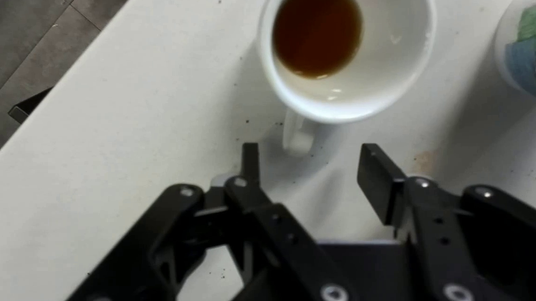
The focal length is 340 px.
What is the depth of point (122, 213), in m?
0.187
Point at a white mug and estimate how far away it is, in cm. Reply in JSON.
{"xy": [336, 99], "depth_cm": 14.2}
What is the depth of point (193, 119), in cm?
17.3
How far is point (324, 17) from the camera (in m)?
0.153
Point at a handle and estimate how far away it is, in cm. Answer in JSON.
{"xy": [298, 126], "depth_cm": 14.2}
